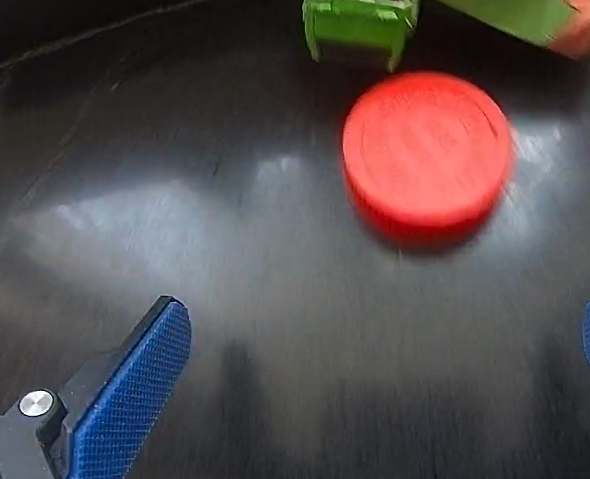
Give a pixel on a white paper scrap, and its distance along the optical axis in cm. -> I don't see the white paper scrap anywhere in the frame.
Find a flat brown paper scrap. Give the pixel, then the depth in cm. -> I'd need a view that shows the flat brown paper scrap, and this one doesn't.
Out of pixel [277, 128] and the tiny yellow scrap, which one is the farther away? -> There isn't a tiny yellow scrap in this view.
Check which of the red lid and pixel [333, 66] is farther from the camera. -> Pixel [333, 66].
